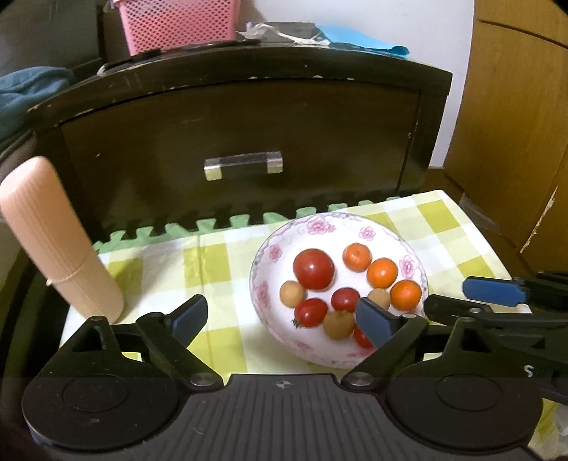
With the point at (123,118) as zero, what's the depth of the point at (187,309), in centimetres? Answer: -11.3cm
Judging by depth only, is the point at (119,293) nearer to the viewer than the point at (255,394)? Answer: No
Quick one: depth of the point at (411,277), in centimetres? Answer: 26.7cm
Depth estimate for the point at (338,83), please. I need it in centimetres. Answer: 25.7cm
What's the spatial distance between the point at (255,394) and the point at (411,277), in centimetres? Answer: 25.8cm
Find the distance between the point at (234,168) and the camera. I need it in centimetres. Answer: 29.5cm
